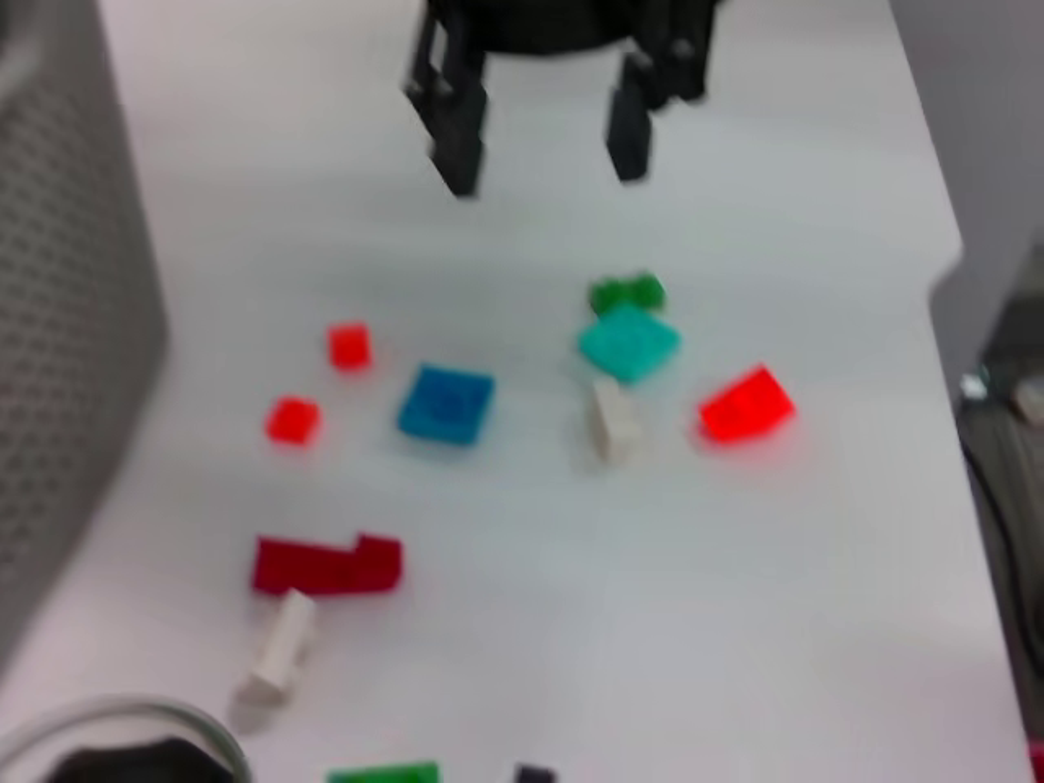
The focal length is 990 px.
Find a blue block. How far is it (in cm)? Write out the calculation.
Position in the image: (446, 403)
Edge pixels: (406, 397), (485, 413)
Apparent size = √((485 - 406)² + (413 - 397)²) = 81 px
Real size ≈ 3.2 cm
Distance from the camera = focal length × real size / apparent size = 990 × 3.2 / 81 = 39.1 cm
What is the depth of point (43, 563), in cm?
31.8
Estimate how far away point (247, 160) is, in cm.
54.5
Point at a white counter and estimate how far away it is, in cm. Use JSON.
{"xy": [783, 620], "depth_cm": 32.9}
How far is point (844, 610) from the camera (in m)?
0.333
